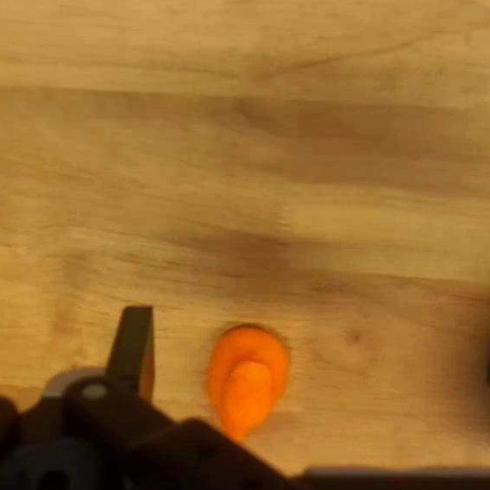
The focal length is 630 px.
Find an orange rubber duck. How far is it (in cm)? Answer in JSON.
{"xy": [248, 363], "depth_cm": 28.2}
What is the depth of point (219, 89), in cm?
27.7
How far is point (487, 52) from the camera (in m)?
0.260
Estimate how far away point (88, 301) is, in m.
0.316
